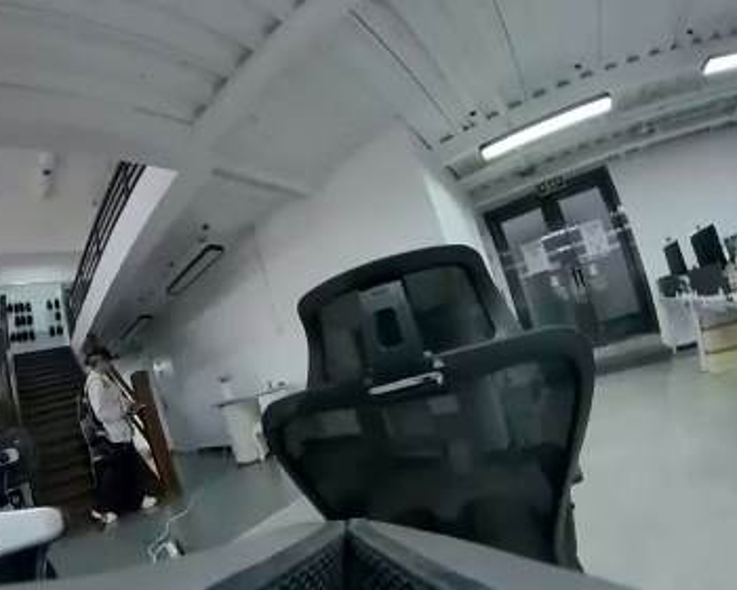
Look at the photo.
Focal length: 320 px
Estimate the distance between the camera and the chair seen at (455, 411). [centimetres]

39 cm

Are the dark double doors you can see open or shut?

The dark double doors are shut.

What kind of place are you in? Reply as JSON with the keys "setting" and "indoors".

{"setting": "office", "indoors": true}

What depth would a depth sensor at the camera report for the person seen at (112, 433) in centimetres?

237 cm

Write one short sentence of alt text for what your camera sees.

A black mesh-backed chair stands in a white-walled room, with a person near a staircase in the background.

